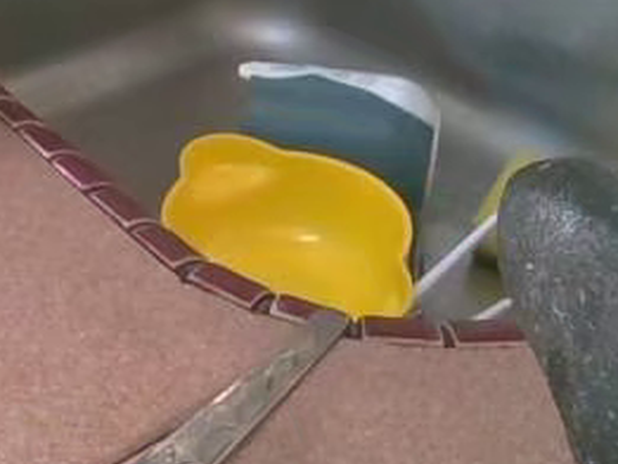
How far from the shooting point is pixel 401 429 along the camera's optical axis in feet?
0.657

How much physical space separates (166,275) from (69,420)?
47mm

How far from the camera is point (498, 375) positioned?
215 mm

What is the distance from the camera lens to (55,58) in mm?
547

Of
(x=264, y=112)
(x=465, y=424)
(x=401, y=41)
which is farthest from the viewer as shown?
(x=401, y=41)

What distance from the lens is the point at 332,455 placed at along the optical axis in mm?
193

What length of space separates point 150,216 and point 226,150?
20.7 cm

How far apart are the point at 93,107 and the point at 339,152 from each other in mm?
171

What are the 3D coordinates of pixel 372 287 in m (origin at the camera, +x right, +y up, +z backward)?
(0.024, -0.022, -0.406)

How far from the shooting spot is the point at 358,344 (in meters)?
0.218

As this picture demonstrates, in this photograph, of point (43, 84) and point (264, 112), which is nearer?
point (264, 112)

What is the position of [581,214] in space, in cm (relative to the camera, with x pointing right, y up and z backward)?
(2.3, 0.2, -9.0)

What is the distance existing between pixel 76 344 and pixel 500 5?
1.243 ft

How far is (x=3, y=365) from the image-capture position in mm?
201

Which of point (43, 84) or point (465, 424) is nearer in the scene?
point (465, 424)

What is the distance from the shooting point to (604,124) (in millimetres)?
507

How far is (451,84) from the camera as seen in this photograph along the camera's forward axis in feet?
1.836

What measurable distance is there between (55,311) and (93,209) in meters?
0.039

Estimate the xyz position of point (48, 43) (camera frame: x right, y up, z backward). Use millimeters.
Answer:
(-154, 111, -542)

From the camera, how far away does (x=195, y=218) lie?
1.437 ft

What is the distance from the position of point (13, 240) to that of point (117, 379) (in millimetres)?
54

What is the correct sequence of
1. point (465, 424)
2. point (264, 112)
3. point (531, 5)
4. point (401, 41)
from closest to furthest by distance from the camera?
point (465, 424)
point (264, 112)
point (531, 5)
point (401, 41)
